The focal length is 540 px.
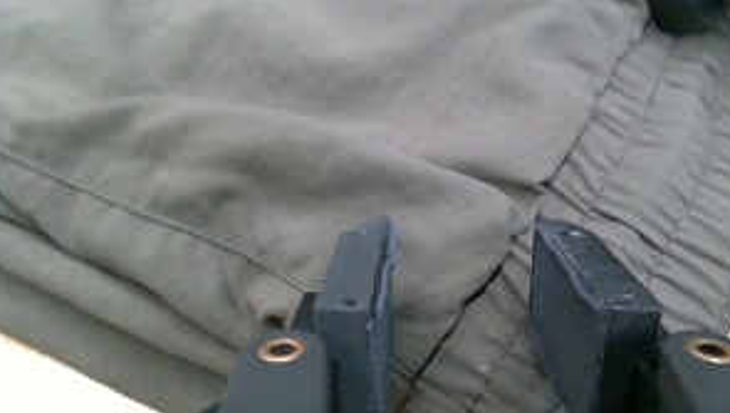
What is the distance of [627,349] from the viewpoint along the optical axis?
6.5 cm

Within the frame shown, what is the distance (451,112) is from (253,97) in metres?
0.05

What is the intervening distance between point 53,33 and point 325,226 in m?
0.10

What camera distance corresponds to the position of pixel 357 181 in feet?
0.34

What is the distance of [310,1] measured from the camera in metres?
0.15

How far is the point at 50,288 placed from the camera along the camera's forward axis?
13.2cm

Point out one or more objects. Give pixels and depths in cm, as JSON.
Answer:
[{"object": "shorts", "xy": [263, 87], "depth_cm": 14.0}]

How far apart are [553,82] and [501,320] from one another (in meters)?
0.07

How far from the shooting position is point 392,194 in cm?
10.2

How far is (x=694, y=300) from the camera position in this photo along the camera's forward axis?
9.5cm

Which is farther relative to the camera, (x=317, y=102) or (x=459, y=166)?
(x=317, y=102)

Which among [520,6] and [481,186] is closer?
[481,186]

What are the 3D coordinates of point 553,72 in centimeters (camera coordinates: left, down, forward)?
(-4.8, -3.4, 13.5)

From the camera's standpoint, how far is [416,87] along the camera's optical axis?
0.443 feet

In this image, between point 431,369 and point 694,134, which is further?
point 694,134

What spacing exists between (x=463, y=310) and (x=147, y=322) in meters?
0.07

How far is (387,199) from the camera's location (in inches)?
4.00

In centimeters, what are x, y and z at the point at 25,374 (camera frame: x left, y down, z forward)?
(8.2, 4.1, 13.6)
